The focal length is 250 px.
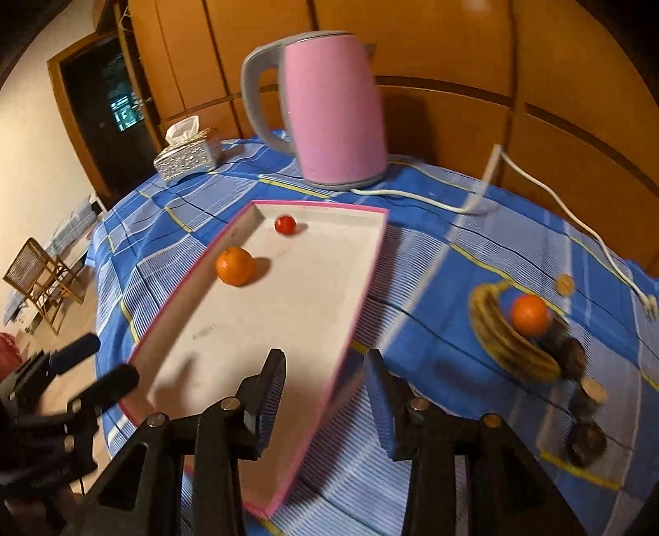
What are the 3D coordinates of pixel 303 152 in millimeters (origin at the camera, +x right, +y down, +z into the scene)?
(-30, -198, 332)

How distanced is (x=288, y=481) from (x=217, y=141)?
713 mm

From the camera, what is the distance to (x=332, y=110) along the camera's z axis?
0.265 metres

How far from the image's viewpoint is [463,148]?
1.143 ft

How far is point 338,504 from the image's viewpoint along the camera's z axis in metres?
0.124

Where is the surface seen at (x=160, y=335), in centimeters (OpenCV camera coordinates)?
(-16.8, 4.8, 21.8)

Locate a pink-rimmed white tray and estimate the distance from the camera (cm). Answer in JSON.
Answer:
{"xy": [288, 306], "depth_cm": 23.5}

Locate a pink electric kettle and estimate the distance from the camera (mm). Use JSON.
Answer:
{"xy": [329, 106], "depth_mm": 262}

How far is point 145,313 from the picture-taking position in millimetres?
260

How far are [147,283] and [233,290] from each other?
0.502ft

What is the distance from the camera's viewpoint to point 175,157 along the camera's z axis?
1.631 feet

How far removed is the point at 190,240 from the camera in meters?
0.351

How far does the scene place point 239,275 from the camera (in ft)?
0.812

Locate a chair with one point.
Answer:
(36, 280)

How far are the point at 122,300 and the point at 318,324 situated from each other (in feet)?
0.910

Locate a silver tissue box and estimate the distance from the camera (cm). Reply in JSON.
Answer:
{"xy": [188, 154], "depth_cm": 50.1}

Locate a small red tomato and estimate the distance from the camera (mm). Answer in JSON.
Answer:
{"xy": [286, 225], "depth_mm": 297}

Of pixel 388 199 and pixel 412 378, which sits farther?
pixel 388 199

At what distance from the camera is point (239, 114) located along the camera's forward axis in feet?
2.064

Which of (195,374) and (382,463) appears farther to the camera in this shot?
(195,374)

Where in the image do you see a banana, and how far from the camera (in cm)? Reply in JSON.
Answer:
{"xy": [506, 333], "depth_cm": 16.3}

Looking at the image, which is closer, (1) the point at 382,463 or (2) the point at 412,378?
(1) the point at 382,463

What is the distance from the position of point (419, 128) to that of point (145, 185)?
2.680 ft
